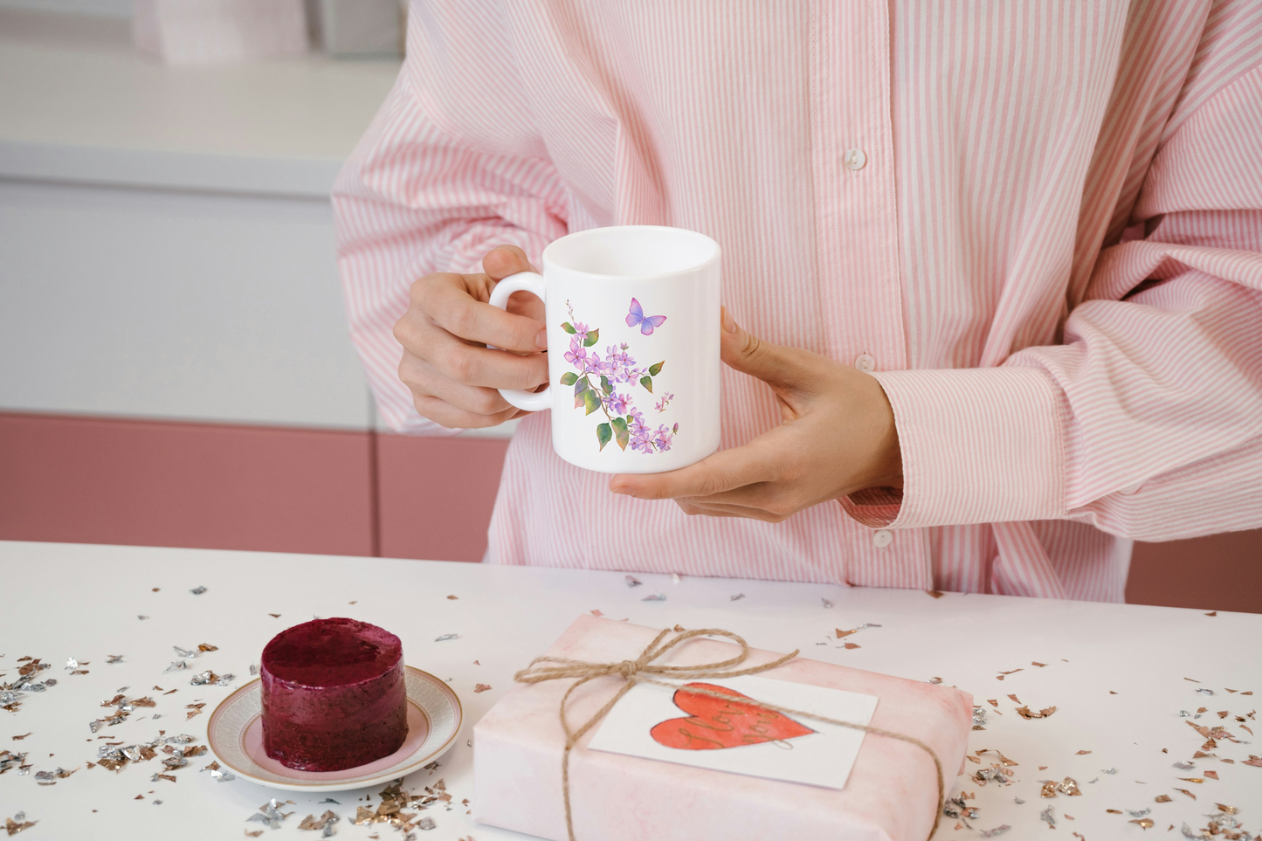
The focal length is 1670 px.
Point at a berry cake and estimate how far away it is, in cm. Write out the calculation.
Pixel: (332, 694)
Endpoints: (298, 769), (366, 623)
Size in the image = sqrt((366 - 298)^2 + (769 - 623)^2) = 161 px
Actual size: about 7.5 cm
Depth = focal length * actual size / size in the image = 1670 * 7.5 / 161 = 77.8 cm
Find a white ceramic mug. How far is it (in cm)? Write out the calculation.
Pixel: (627, 346)
Endpoints: (620, 227), (637, 472)
Size in the image = sqrt((637 - 620)^2 + (472 - 227)^2) = 246 px
Actual size: about 11.5 cm
Depth = focal length * actual size / size in the image = 1670 * 11.5 / 246 = 78.1 cm
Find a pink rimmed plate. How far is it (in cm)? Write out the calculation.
Pixel: (407, 759)
Endpoints: (212, 749), (459, 729)
Size in the image = sqrt((459 - 212)^2 + (749 - 729)^2) = 248 px
Actual size: about 11.8 cm
Depth = focal length * actual size / size in the image = 1670 * 11.8 / 248 = 79.5 cm
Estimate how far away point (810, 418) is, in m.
0.870
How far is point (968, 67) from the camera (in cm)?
88.6
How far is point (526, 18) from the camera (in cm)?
94.8
